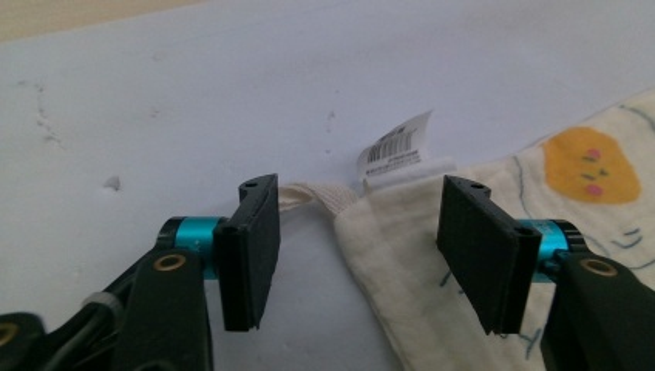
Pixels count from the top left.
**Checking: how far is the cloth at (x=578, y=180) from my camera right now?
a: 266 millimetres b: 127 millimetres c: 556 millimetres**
b

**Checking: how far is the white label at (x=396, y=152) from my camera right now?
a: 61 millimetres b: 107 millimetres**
b

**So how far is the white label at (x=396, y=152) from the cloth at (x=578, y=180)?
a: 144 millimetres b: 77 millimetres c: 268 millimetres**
b

